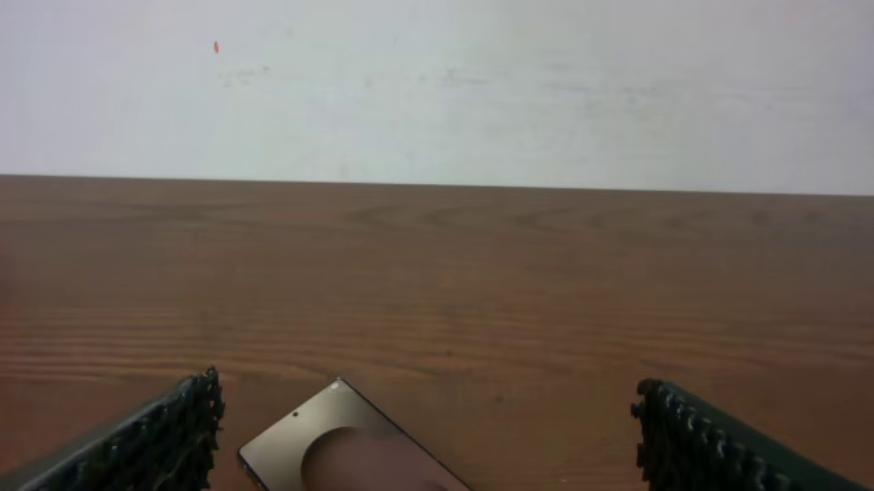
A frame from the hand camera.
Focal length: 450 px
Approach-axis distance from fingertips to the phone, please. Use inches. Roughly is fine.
4 inches.
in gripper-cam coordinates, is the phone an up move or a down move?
Down.
